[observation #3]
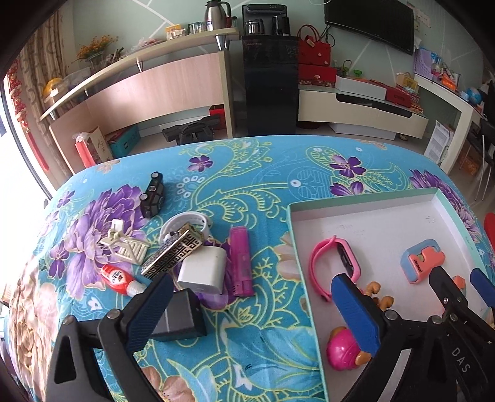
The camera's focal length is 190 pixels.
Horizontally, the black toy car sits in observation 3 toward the left.
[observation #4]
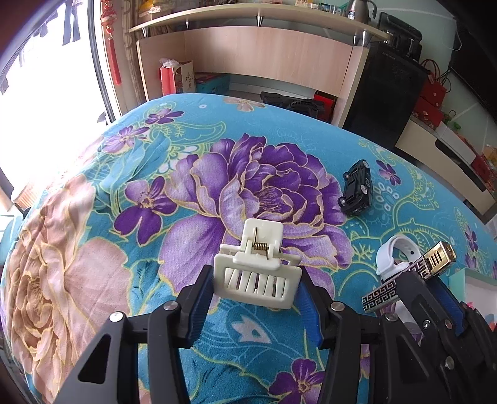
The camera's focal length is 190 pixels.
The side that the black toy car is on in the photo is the right.
